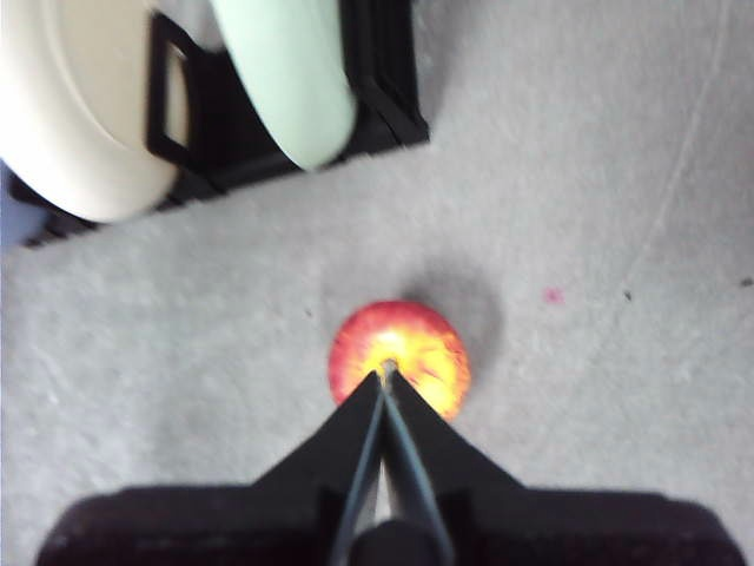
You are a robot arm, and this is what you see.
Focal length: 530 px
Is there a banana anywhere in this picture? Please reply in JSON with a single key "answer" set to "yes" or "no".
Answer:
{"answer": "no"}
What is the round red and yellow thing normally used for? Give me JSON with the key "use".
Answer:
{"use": "eating"}
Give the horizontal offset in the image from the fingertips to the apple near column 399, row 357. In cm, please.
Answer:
0.7 cm right
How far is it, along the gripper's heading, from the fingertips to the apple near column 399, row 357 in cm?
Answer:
11.8 cm
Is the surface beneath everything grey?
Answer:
Yes, the surface is grey.
